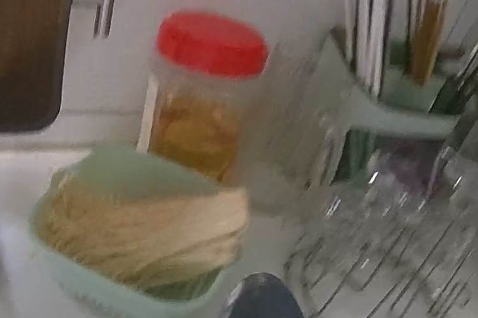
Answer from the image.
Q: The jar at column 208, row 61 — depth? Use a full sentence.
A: Looking through the camera, the jar at column 208, row 61 is about 35.3 centimetres away.
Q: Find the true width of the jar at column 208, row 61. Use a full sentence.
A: The jar at column 208, row 61 has a width of 8.6 centimetres.
